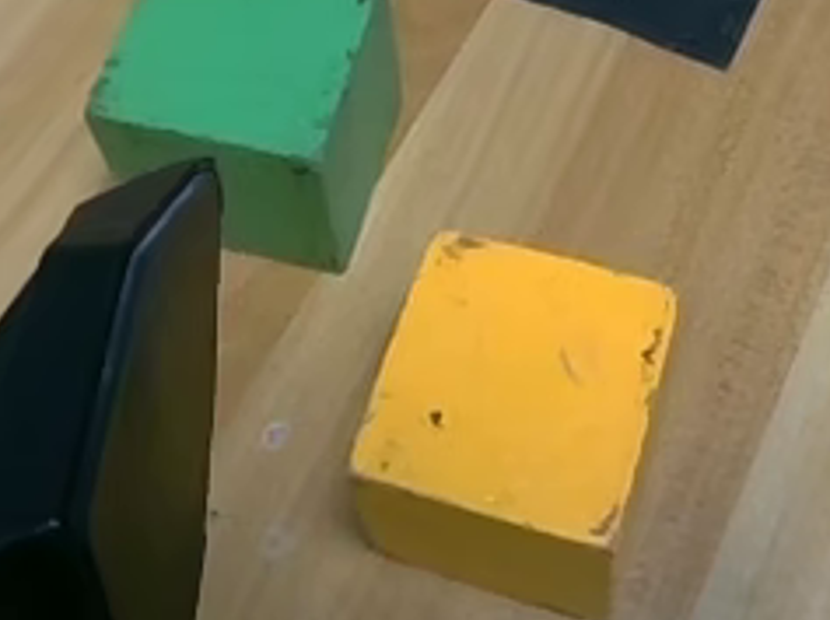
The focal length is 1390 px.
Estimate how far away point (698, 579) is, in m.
0.22
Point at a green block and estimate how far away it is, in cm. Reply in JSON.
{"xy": [250, 61], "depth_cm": 22.8}
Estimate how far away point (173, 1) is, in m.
0.24
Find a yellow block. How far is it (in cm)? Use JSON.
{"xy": [499, 439], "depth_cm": 19.1}
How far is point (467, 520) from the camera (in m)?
0.19
